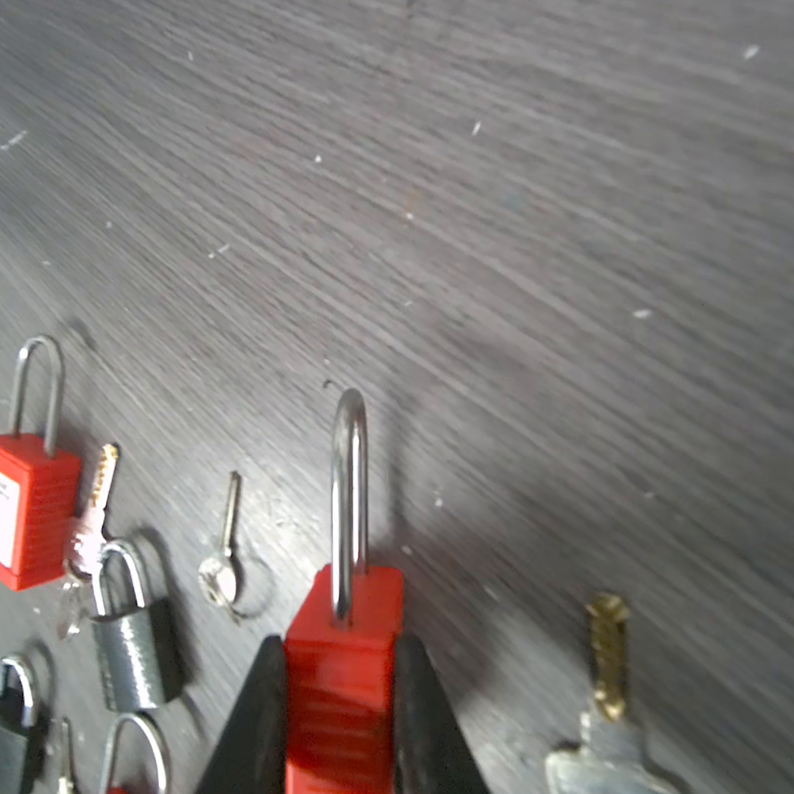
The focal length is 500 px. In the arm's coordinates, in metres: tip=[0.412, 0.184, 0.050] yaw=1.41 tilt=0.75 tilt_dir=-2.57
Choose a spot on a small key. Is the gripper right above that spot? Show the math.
Small key: pixel (598, 777)
Going straight down, the gripper lands at: (334, 659)
Error right in the picture ≈ 0.042 m
Error up in the picture ≈ -0.027 m
Picture right, in the arm's axes = (cos(yaw), sin(yaw)) = (cos(1.41), sin(1.41)) = (0.160, 0.987)
Picture up, in the arm's axes = (-sin(yaw), cos(yaw)) = (-0.987, 0.160)
Move = error right · picture right + error up · picture up = 0.042 · (0.160, 0.987) + (-0.027) · (-0.987, 0.160) = (0.033, 0.037) m
Goal = tip + move = (0.412, 0.184) + (0.033, 0.037) = (0.445, 0.221) m
Length of the move = √(0.033² + 0.037²) = 0.050 m
Lined up (within 0.02 m)? 0.050 ≥ 0.02, so no
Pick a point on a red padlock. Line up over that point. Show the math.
Red padlock: pixel (26, 486)
Going straight down, the gripper lands at: (334, 659)
Error right in the picture ≈ -0.138 m
Error up in the picture ≈ 0.018 m
Picture right, in the arm's axes = (cos(yaw), sin(yaw)) = (cos(1.41), sin(1.41)) = (0.160, 0.987)
Picture up, in the arm's axes = (-sin(yaw), cos(yaw)) = (-0.987, 0.160)
Move = error right · picture right + error up · picture up = -0.138 · (0.160, 0.987) + 0.018 · (-0.987, 0.160) = (-0.040, -0.133) m
Goal = tip + move = (0.412, 0.184) + (-0.040, -0.133) = (0.372, 0.051) m
Length of the move = √((-0.040)² + (-0.133)²) = 0.139 m
Lined up to begin with (within 0.02 m)? 0.139 ≥ 0.02, so no
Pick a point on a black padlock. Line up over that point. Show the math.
Black padlock: pixel (11, 737)
Going straight down, the gripper lands at: (334, 659)
Error right in the picture ≈ -0.166 m
Error up in the picture ≈ -0.078 m
Picture right, in the arm's axes = (cos(yaw), sin(yaw)) = (cos(1.41), sin(1.41)) = (0.160, 0.987)
Picture up, in the arm's axes = (-sin(yaw), cos(yaw)) = (-0.987, 0.160)
Move = error right · picture right + error up · picture up = -0.166 · (0.160, 0.987) + (-0.078) · (-0.987, 0.160) = (0.050, -0.176) m
Goal = tip + move = (0.412, 0.184) + (0.050, -0.176) = (0.462, 0.008) m
Length of the move = √(0.050² + (-0.176)²) = 0.183 m
Lined up to begin with (within 0.02 m)? 0.183 ≥ 0.02, so no
